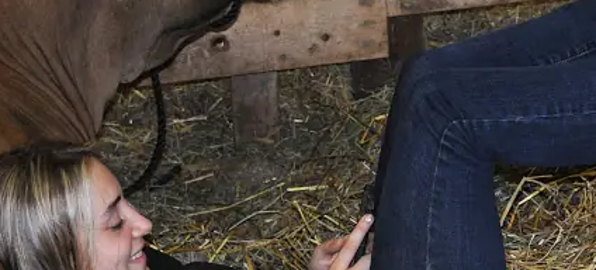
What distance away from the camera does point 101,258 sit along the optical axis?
3054 millimetres

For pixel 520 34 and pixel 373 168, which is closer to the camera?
pixel 520 34

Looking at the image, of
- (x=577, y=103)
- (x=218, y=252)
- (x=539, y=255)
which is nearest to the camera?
(x=577, y=103)

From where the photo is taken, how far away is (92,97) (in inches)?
162

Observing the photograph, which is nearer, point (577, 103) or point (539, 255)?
point (577, 103)

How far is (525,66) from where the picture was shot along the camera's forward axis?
300cm

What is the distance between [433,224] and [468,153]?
17 centimetres

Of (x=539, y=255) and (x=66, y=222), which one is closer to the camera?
(x=66, y=222)

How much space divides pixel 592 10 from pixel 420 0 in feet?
5.38

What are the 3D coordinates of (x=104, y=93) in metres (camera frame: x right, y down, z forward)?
(-0.58, -0.12, 4.14)

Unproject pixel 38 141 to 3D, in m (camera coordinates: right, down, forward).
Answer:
(-0.67, 0.02, 3.56)

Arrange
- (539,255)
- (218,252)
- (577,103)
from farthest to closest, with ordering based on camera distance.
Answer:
(218,252)
(539,255)
(577,103)

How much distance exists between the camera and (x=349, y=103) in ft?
16.7

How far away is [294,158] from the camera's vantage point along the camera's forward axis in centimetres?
490

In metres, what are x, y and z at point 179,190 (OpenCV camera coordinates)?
(-0.43, 0.20, 4.92)

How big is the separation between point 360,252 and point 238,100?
178 centimetres

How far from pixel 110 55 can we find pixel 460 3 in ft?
4.43

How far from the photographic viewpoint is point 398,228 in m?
2.99

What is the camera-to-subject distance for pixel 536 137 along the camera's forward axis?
2.84 meters

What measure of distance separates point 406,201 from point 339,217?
5.33 ft

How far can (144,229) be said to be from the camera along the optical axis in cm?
313

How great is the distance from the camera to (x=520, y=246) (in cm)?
397

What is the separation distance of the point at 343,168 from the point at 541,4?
3.77ft
